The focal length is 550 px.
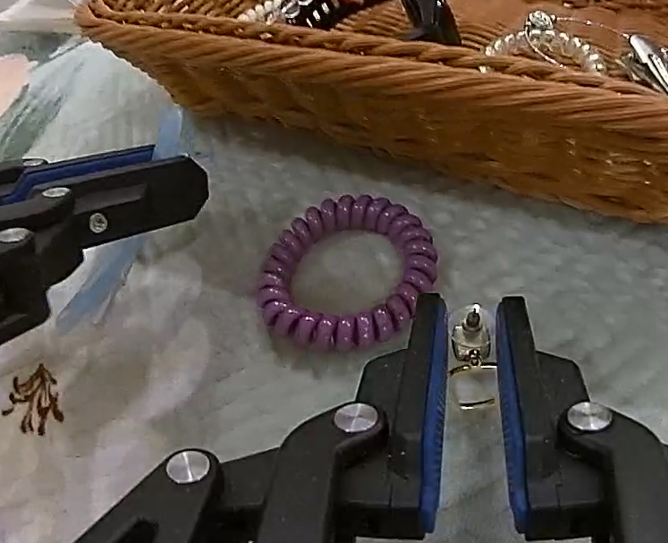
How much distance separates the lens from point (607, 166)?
0.135 m

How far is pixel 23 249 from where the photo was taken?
9.9 cm

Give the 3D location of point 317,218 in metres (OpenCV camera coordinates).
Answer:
(-0.005, -0.017, 0.177)

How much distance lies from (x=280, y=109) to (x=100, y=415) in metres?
0.126

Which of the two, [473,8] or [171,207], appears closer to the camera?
[171,207]

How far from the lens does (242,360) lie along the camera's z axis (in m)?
0.161

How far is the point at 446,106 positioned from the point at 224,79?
0.099m

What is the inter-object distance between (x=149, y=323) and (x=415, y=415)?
0.116m

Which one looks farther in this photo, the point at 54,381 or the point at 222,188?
the point at 222,188

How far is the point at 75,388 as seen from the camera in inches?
6.51

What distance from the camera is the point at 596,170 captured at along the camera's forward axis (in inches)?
5.50

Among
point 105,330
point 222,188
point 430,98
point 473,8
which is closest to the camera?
point 430,98

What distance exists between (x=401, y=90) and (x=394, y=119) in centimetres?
3.5

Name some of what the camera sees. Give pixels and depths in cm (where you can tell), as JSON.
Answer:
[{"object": "gold earring", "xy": [471, 352], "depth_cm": 12.4}, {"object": "wicker basket", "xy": [474, 123]}]

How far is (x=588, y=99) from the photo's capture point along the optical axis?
4.24 inches

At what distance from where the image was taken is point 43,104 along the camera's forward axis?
0.290 metres

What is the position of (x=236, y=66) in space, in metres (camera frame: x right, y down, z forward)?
(-0.031, -0.059, 0.155)

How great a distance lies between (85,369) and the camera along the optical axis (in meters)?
0.170
